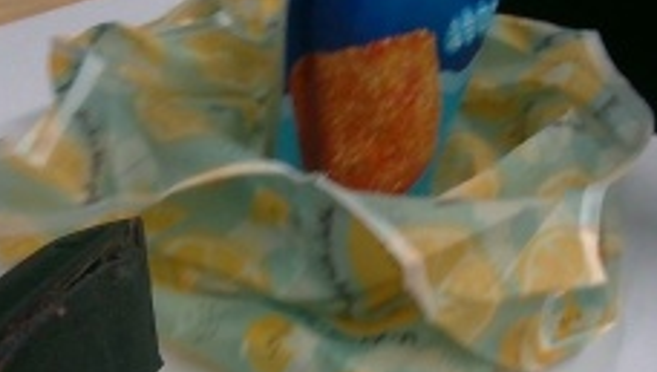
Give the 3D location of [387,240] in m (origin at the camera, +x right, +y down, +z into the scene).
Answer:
(0.018, 0.017, 0.191)

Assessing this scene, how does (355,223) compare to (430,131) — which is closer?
(355,223)

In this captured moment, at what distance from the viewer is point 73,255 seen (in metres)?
0.078

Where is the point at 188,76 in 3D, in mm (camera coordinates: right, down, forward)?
(-74, -58, 349)

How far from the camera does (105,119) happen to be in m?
0.257

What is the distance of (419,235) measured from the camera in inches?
7.83

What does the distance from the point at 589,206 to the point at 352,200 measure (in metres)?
0.095

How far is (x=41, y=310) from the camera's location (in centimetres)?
6.9

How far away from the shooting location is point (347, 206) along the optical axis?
19.6 centimetres

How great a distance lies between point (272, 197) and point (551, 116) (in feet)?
0.535

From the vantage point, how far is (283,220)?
0.762 feet

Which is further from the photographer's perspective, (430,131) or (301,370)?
(430,131)

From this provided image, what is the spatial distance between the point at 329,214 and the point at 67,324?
5.59 inches

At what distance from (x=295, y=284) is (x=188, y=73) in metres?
0.162

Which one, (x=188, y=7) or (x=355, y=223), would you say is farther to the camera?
(x=188, y=7)

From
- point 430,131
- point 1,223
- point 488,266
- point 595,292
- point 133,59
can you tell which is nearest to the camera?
point 488,266

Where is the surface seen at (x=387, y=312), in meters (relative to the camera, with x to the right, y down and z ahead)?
(0.023, 0.049, 0.236)

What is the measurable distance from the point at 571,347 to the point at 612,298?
3.4 cm

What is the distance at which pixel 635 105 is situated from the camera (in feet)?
0.959

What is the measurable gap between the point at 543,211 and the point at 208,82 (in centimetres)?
20.4

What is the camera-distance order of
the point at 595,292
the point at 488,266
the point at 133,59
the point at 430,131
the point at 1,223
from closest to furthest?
1. the point at 488,266
2. the point at 1,223
3. the point at 595,292
4. the point at 430,131
5. the point at 133,59

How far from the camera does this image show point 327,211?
0.211 metres

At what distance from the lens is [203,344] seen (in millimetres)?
226
